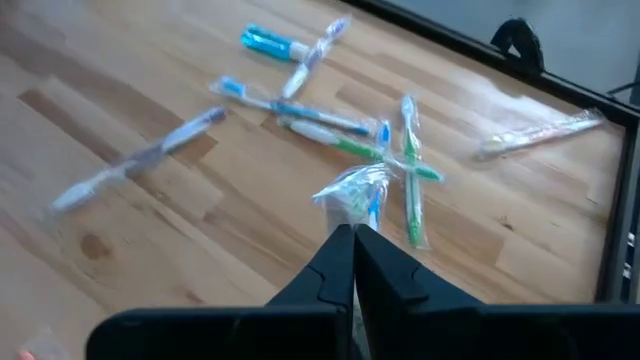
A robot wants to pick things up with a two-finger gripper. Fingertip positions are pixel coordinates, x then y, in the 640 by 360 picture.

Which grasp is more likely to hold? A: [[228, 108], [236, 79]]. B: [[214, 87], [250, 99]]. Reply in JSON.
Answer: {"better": "A", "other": "slips"}

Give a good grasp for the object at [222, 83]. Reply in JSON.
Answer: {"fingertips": [[225, 104], [239, 81]]}

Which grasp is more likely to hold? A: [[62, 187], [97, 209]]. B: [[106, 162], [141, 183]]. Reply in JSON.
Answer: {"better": "A", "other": "misses"}

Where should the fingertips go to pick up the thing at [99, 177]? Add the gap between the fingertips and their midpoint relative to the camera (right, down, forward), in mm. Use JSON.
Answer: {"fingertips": [[72, 181], [98, 207]], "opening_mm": 45, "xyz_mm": [-234, 14, 310]}

